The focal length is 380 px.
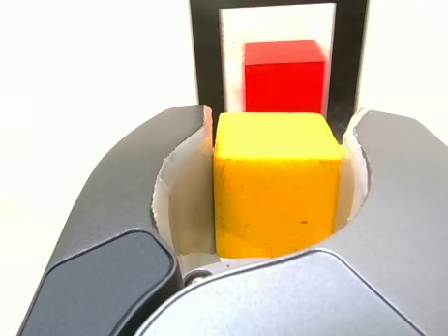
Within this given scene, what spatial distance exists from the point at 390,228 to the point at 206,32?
174 mm

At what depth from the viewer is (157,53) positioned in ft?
0.720

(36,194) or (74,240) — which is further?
(36,194)

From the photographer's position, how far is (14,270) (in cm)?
33.2

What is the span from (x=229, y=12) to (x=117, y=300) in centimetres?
18.0

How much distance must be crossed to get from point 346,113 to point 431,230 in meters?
0.181

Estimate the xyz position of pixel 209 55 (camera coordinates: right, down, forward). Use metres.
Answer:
(-0.009, -0.067, 0.219)

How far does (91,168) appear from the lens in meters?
0.268

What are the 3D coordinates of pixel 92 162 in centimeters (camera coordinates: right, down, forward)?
(-9.3, -0.4, 26.5)

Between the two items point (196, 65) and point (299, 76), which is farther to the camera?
point (196, 65)

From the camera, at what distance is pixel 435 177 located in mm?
76

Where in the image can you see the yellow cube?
(278,183)

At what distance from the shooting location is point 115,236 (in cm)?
7.3

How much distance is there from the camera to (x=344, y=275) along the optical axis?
60mm

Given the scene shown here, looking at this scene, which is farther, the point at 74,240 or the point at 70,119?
the point at 70,119

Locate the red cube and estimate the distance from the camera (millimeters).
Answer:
(284, 76), 183 millimeters

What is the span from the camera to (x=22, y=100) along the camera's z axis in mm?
241

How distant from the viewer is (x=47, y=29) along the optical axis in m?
0.215

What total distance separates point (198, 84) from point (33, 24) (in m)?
0.104
